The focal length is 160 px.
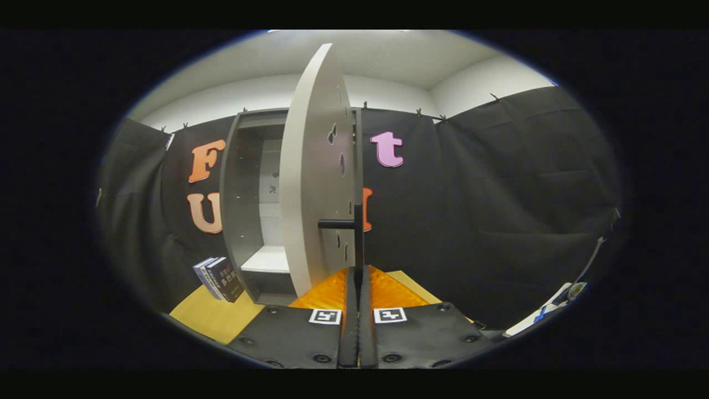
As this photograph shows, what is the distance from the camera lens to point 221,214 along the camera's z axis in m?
0.374

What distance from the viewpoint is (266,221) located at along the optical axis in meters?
0.714
